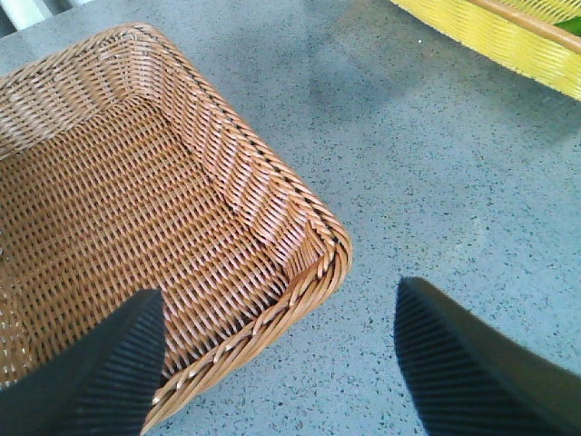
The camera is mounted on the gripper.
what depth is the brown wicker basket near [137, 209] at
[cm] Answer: 36.2
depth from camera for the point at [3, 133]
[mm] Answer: 405
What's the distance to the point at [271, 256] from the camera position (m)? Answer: 0.318
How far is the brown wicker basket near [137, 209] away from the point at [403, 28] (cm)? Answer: 32.8
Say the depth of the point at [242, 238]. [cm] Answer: 33.2
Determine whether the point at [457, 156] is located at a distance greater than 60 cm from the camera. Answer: no
